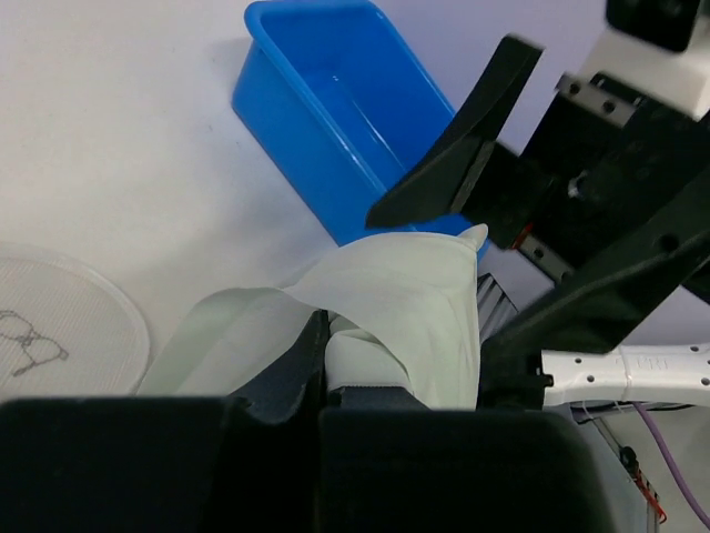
How far off is the point at (x=698, y=117) from whoever took this picture? I'd say 18.2 cm.
Is it the case that the point at (x=305, y=220) is closer to the camera than the point at (x=51, y=264)? no
how much behind the point at (x=538, y=71) is the point at (x=448, y=221) Depth difference is 9.3 cm.
